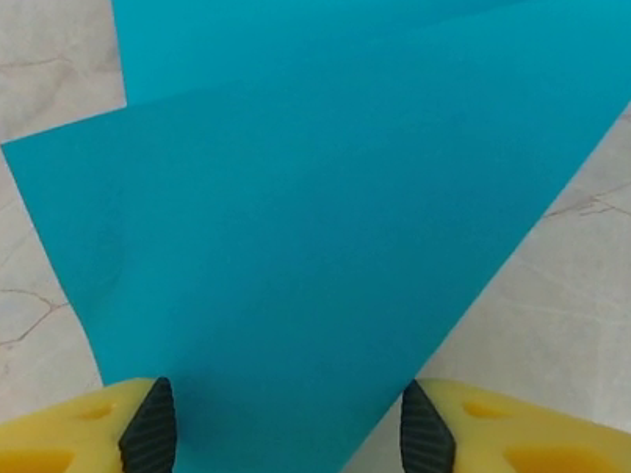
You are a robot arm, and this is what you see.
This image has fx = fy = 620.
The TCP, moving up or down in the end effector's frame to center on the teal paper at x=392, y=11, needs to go 5.0 cm up.
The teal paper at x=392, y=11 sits 7.3 cm from the gripper's fingertips.
